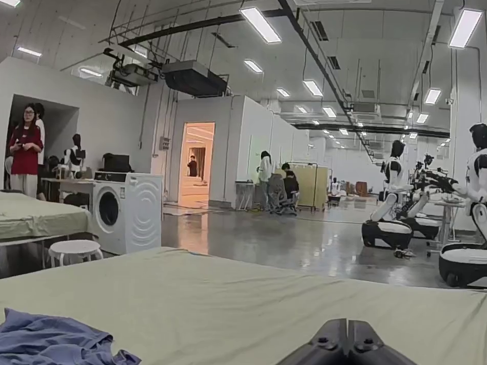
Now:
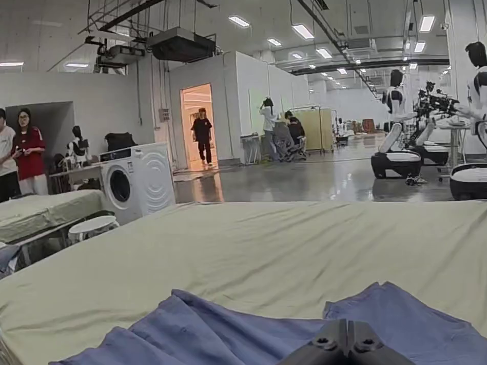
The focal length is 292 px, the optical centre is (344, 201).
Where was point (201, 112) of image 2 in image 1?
[201, 149]
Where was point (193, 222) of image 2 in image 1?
[181, 274]
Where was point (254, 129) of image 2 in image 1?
[250, 176]
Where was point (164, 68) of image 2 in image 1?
[174, 97]
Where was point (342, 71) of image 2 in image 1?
[343, 131]
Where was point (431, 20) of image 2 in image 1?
[437, 93]
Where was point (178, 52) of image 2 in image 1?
[190, 85]
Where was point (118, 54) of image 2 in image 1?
[132, 72]
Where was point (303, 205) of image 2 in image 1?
[296, 274]
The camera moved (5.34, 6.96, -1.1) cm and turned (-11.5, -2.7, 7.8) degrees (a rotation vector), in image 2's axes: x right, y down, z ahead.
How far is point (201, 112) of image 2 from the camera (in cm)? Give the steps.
Same point in image 1: (201, 149)
Lens distortion: too large to triangulate
Depth by eye ≈ 725.0 cm
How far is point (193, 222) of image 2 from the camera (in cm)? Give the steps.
Same point in image 1: (181, 274)
Lens distortion: too large to triangulate
Depth by eye ≈ 108.4 cm
